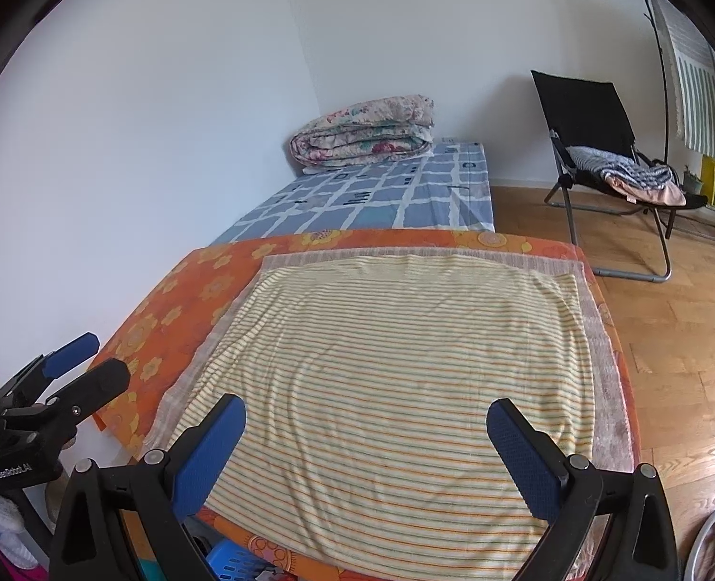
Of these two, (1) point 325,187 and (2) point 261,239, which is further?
(1) point 325,187

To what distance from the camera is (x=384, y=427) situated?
292 millimetres

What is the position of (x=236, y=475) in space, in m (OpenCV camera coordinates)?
(-0.146, 0.215, 0.273)

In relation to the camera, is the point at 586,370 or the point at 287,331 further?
the point at 287,331

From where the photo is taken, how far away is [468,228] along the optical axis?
0.64 meters

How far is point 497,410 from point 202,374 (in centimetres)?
43.9

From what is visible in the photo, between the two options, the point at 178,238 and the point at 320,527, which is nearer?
the point at 320,527

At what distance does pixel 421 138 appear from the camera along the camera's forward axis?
1.24 metres

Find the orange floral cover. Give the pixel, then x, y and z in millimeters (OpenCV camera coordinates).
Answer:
(171,314), at (-473, 52, 632)

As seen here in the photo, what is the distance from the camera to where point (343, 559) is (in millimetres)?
182

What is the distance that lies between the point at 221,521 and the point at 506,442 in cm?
32.9

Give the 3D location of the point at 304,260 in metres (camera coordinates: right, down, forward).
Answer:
(-0.111, -0.063, 0.607)

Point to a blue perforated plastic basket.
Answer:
(238, 568)

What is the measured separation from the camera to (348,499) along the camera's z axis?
23.5 centimetres

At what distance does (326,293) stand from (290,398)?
0.21m

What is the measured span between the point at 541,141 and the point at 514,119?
0.689 ft

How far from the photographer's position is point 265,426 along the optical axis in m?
0.32

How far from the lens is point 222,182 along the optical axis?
1087 mm

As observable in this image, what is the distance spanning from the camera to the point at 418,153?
4.247 ft
